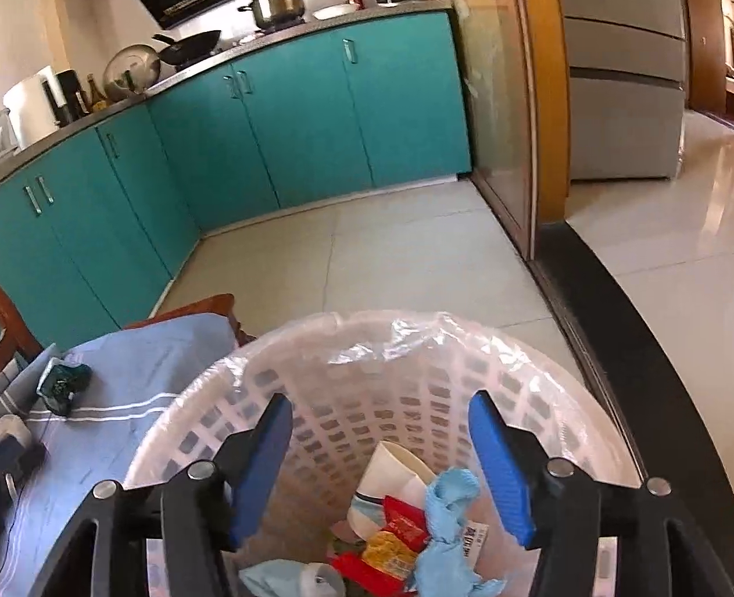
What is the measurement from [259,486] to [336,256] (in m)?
1.166

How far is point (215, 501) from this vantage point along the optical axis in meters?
0.064

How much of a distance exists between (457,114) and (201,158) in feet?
3.560

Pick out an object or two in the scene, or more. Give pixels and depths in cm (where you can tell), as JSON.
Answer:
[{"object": "blue tablecloth", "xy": [156, 361], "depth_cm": 30.6}, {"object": "dark green wrapper", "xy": [61, 383]}, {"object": "blue glove", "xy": [450, 542], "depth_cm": 11.7}, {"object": "face mask", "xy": [296, 588], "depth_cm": 13.4}, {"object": "paper cup", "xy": [389, 478], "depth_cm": 27.8}, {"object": "glass sliding door", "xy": [499, 106]}]

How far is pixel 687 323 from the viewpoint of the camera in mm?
660

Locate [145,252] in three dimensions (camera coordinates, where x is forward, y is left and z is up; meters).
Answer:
(1.162, 0.840, 0.178)

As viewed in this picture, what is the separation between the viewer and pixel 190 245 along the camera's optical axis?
1483mm

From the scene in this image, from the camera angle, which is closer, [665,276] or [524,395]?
[524,395]

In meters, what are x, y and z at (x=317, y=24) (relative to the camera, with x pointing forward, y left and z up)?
(1.029, 0.198, 1.015)

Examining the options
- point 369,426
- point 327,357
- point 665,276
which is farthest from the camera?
point 665,276

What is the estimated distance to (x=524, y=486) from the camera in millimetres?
67

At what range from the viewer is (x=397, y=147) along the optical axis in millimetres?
1373

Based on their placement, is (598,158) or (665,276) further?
(598,158)

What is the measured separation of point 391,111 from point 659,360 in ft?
4.062

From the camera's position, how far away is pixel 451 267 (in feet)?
3.461

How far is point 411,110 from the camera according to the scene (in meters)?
1.266

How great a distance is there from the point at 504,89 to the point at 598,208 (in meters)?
0.638

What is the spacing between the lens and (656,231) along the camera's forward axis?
0.957m
